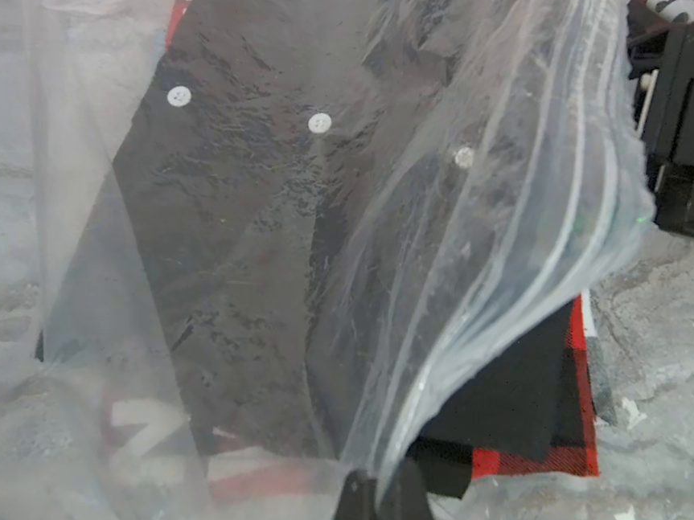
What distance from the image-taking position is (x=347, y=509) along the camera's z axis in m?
0.087

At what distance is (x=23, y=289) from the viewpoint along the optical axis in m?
0.320

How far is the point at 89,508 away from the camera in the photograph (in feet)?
0.915

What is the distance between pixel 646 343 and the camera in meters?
0.280

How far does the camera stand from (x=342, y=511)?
8.7cm

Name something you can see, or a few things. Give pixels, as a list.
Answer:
- black shirt (289,194)
- zip strip (584,207)
